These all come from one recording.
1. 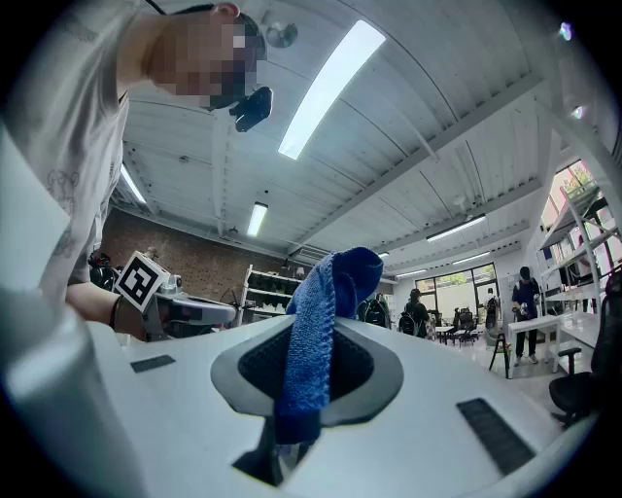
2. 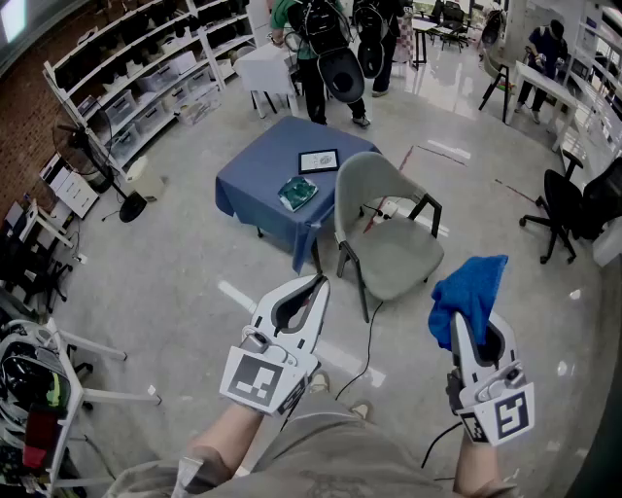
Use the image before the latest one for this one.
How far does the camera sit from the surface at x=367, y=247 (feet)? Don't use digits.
thirteen feet
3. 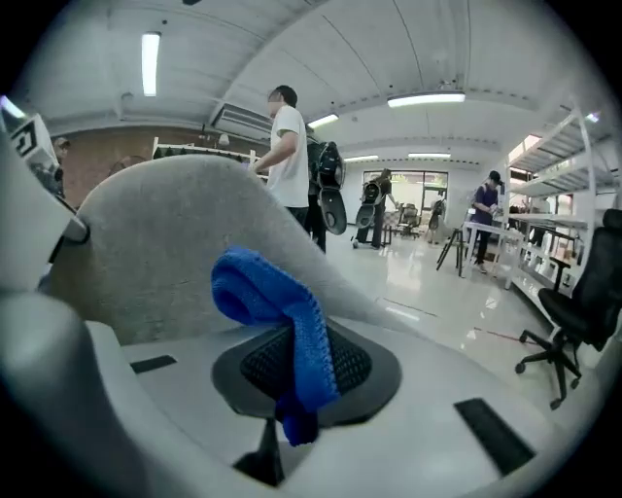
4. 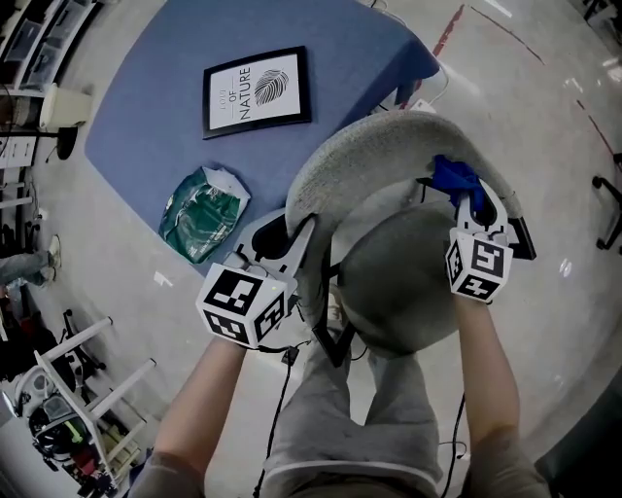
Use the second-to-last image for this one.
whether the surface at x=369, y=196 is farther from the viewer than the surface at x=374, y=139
no
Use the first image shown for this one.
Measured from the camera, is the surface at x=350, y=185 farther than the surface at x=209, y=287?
no
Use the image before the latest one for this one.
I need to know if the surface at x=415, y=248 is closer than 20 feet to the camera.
yes
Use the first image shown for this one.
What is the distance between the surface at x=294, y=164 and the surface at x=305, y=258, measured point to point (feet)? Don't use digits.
ten feet
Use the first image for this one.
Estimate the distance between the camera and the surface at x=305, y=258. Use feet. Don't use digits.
fourteen feet
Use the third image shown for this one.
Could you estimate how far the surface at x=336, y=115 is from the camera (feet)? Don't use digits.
seven feet
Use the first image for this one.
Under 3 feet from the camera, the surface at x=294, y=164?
no
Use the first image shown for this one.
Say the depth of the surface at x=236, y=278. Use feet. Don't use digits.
twelve feet
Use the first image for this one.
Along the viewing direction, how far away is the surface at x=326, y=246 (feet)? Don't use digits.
fourteen feet
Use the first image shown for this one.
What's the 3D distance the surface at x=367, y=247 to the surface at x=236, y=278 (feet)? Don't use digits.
twelve feet
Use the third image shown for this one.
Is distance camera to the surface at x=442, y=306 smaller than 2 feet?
no
